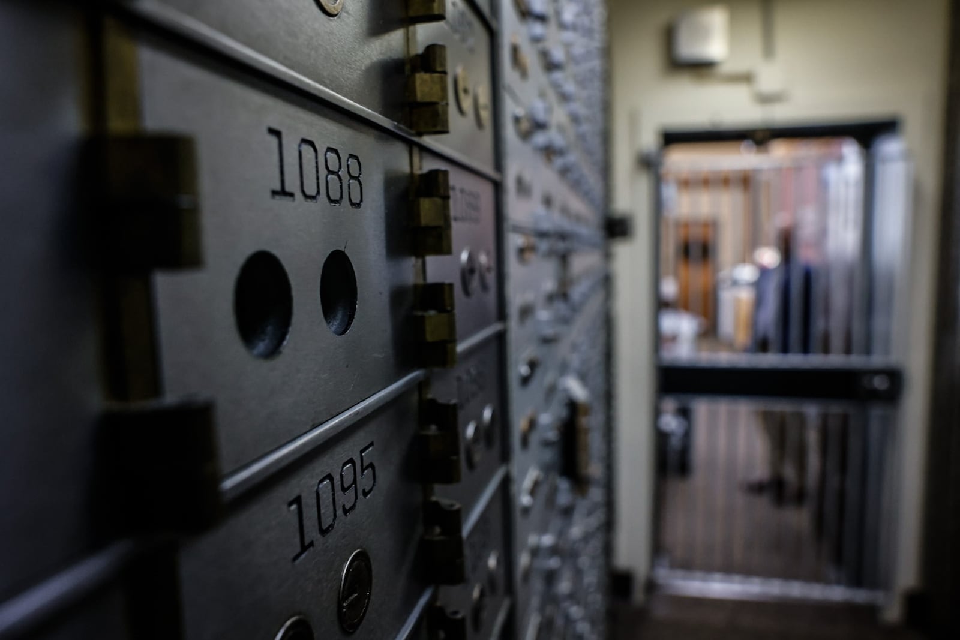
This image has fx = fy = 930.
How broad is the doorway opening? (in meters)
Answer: about 1.19 metres
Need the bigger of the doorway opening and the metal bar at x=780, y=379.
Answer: the doorway opening
